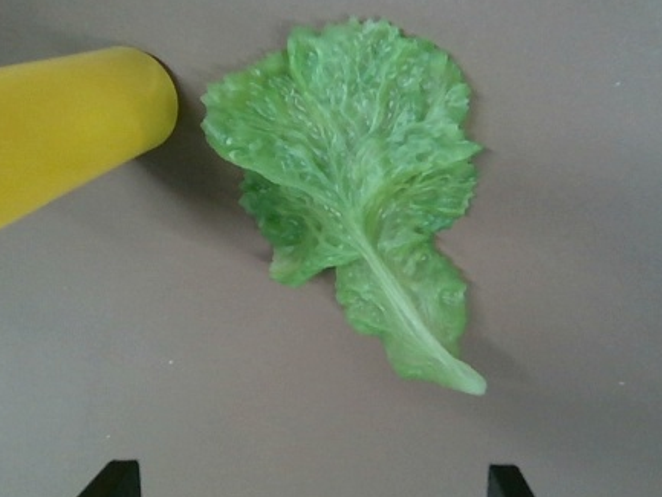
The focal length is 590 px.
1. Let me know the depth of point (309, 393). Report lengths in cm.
Close to 33 cm.
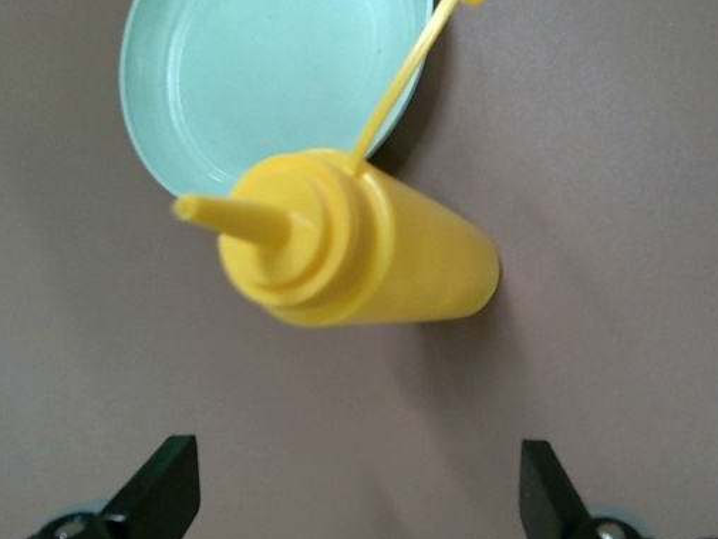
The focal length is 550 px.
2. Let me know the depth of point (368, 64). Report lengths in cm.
Close to 29 cm.
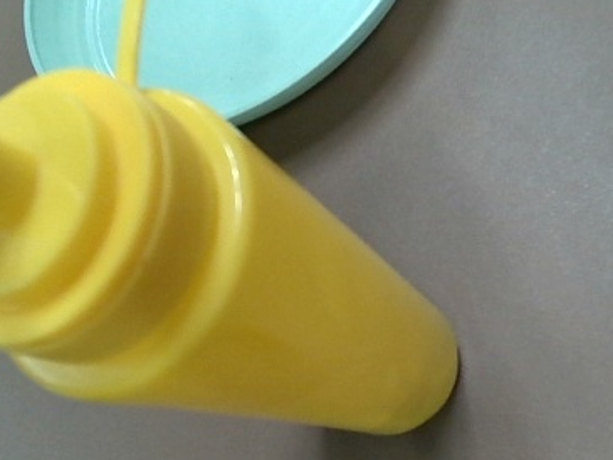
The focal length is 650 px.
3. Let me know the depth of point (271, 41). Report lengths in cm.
Close to 27 cm.
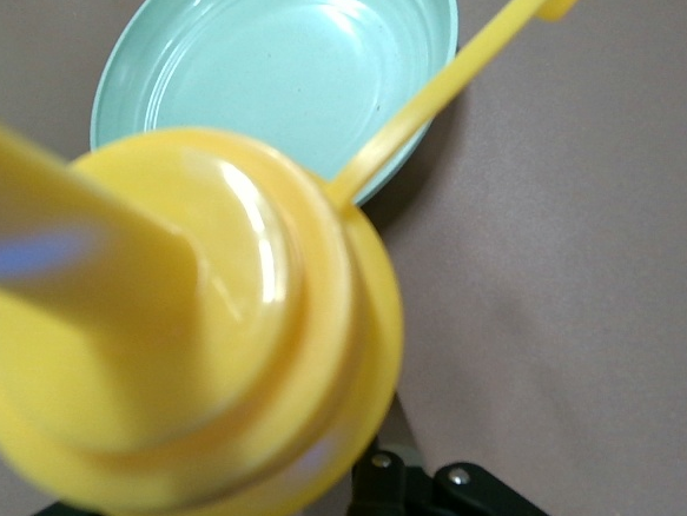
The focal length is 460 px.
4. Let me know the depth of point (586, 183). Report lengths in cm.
Close to 18 cm.
